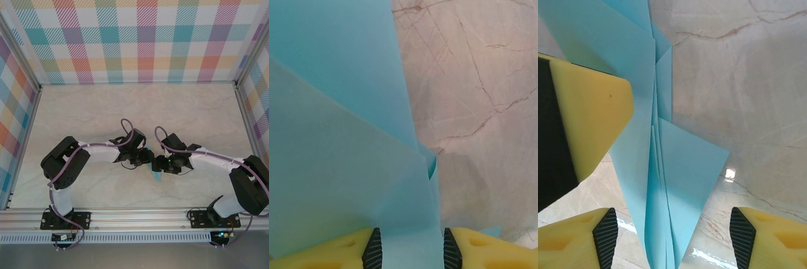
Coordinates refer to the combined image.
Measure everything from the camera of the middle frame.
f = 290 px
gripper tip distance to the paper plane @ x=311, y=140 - 47 millimeters
